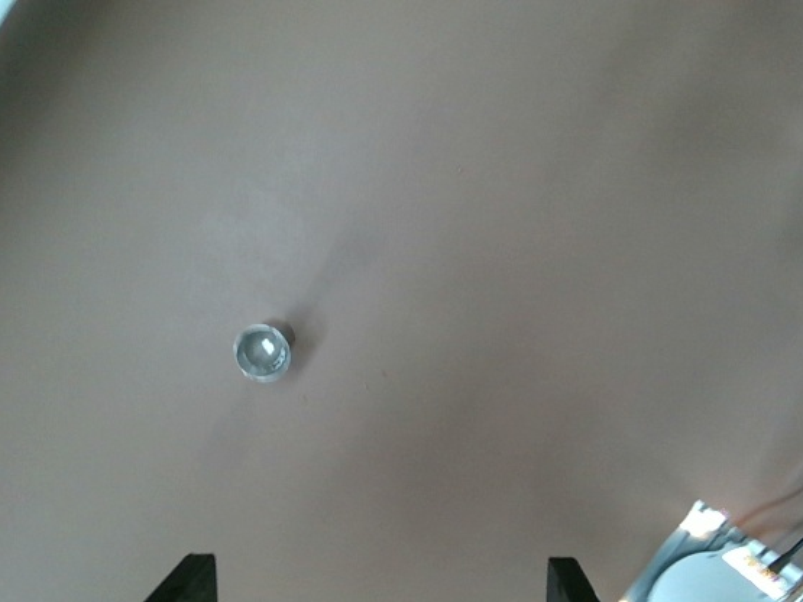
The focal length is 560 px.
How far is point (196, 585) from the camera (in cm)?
13.5
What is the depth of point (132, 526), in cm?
61.4
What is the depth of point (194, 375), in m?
0.60
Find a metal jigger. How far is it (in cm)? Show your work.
Location: (261, 352)
Edge pixels: (262, 324), (262, 381)
Span in the image = 381 - 324 = 57 px
True span ≈ 5.9 cm
Distance = focal length · true span / span in the image = 560 · 5.9 / 57 = 58.0 cm
